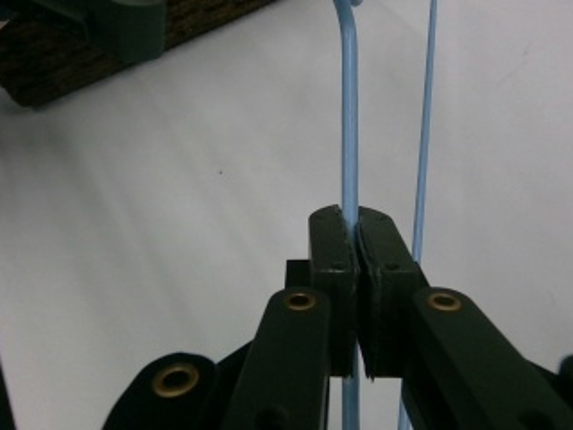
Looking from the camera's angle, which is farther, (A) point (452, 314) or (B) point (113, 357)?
(B) point (113, 357)

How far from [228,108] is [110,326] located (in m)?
0.165

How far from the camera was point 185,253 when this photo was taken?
0.240 meters

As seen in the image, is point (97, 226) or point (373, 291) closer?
point (373, 291)

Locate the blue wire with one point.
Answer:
[348, 108]

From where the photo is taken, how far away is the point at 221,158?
0.269 m

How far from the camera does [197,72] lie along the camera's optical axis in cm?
30.9

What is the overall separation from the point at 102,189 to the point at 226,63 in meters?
0.134

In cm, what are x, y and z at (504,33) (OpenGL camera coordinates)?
(17.1, 14.3, -29.2)

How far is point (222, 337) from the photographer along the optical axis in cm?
21.4

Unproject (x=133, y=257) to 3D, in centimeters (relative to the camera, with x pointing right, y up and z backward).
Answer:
(-9.2, -2.6, -24.3)

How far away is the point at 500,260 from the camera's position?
21.3 centimetres

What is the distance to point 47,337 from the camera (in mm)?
226

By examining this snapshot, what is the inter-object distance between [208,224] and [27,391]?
0.128 metres

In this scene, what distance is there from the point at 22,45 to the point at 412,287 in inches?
12.07

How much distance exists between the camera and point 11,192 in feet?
0.905

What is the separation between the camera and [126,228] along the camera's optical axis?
9.94 inches

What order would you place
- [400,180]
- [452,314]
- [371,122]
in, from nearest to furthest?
[452,314]
[400,180]
[371,122]
